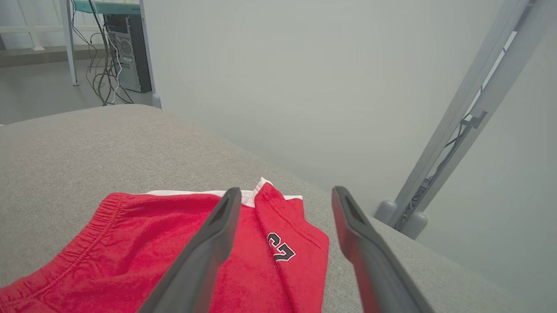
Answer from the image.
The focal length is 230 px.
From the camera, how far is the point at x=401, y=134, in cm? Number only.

48.5

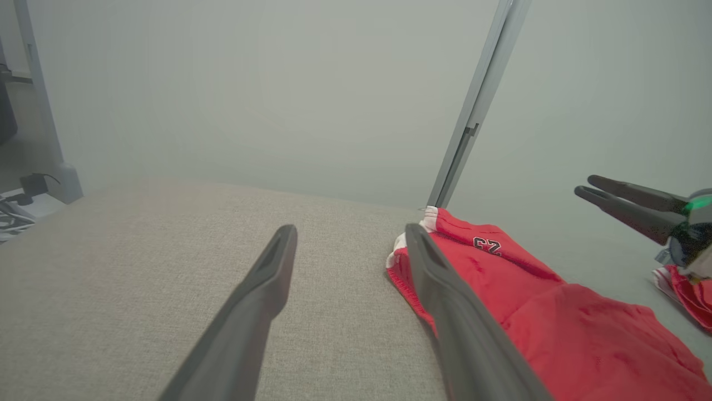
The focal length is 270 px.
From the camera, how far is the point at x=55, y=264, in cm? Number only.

23.6

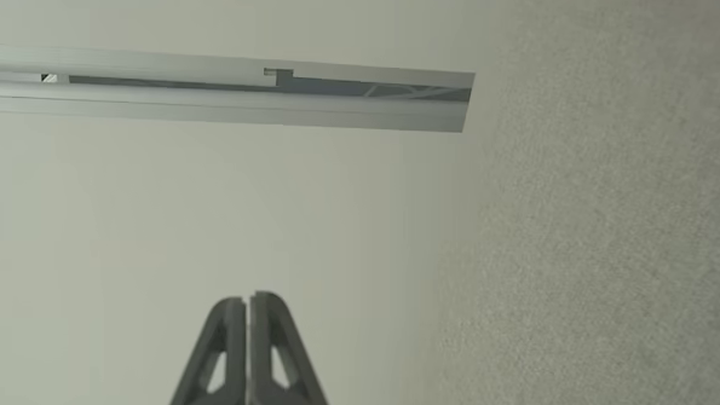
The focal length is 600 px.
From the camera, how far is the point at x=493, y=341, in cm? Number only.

35.3

